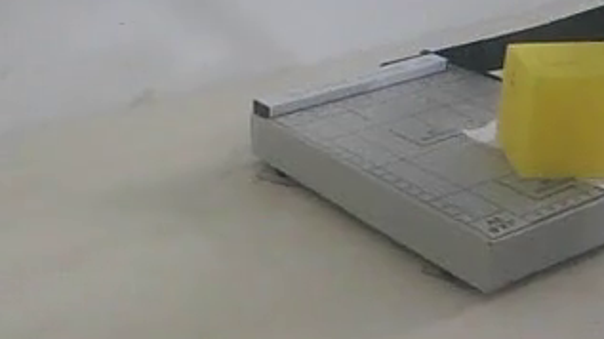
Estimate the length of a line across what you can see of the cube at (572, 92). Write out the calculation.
Physical size: about 7.9 cm
Edges: (572, 42), (572, 176)
Apparent size = 176 - 42 = 134 px
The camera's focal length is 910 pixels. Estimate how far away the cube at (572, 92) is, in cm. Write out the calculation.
Depth = focal length * physical size / apparent size = 910 * 7.9 / 134 = 53.6 cm
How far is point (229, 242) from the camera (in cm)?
55.0
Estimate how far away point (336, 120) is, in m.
0.61
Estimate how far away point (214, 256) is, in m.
0.54
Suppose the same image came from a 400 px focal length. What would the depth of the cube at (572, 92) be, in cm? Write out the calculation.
Depth = focal length * physical size / apparent size = 400 * 7.9 / 134 = 23.6 cm
